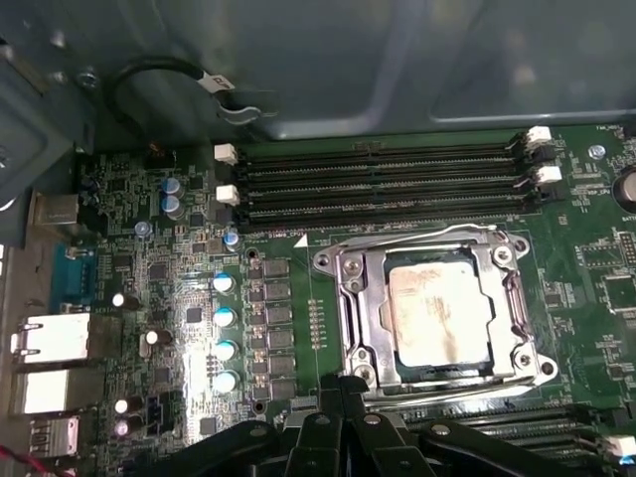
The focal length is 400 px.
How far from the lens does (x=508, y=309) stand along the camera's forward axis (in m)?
0.17

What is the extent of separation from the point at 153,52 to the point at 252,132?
6.1 centimetres

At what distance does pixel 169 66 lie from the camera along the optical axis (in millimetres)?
140

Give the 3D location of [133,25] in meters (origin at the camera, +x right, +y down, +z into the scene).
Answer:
(-0.059, -0.070, 0.126)

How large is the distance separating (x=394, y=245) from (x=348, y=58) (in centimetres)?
8.2

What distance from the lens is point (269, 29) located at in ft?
0.44

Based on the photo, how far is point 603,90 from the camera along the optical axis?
182 mm

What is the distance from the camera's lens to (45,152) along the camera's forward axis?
0.13 m

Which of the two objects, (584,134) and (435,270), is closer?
(435,270)

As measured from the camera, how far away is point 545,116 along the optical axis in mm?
198

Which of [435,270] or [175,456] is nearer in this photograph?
[175,456]

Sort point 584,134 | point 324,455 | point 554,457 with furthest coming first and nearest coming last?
point 584,134 → point 554,457 → point 324,455

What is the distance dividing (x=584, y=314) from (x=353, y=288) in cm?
10.8

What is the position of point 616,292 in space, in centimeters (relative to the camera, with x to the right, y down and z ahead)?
(14.1, 2.3, 18.3)

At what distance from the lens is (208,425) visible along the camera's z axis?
162 millimetres

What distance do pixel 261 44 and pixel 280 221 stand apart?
75mm

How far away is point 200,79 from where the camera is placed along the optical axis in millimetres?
151

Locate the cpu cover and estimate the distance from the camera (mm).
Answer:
(355, 298), 173 mm
